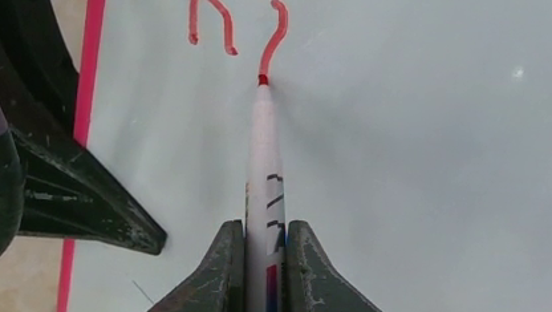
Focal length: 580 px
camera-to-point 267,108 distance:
17.6 cm
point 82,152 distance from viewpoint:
22.4 cm
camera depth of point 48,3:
21.7 cm
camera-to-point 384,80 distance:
17.7 cm
